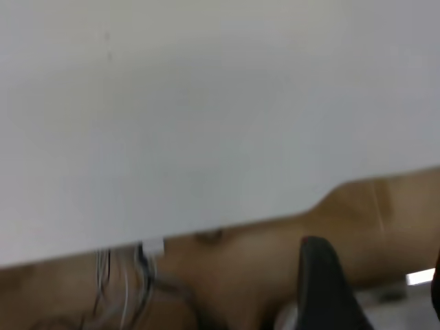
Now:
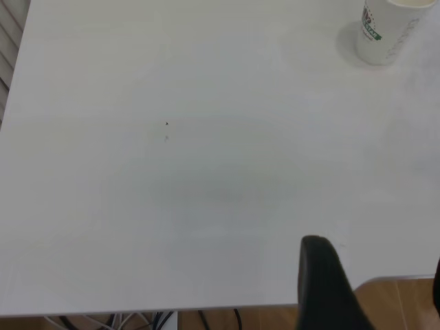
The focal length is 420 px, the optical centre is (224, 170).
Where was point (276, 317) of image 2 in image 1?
hidden
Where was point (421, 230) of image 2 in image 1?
[385, 130]
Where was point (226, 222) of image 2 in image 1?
[188, 147]
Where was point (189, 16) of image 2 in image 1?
out of view
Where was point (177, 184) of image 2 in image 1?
[129, 113]
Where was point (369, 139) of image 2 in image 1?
[330, 36]
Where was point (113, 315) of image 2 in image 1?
hidden
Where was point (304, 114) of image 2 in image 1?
[259, 14]
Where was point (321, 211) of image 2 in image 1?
[284, 123]
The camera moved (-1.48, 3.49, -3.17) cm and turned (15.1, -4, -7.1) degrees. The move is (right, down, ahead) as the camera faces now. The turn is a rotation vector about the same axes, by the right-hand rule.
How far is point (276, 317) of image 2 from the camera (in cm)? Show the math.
Same point in image 1: hidden, so can't triangulate
Depth by eye ≈ 148.4 cm
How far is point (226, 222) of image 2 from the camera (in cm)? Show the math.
Same point in image 1: (188, 147)
Lens distortion: small
With the camera's turn undone = (188, 147) rotated by (-15.1, 4, 7.1) degrees = (213, 256)
Shift in y = 256 − 222 = 34 px
Pixels from centre = 256 − 170 = 86 px
Depth = (focal length × move down − pixels from centre × move ahead) ÷ shift = (420 × 3.49 − 86 × (-3.17)) ÷ 34 = (1465.8 − (-272.62)) ÷ 34 = 1738.42 ÷ 34 = 51.1 cm
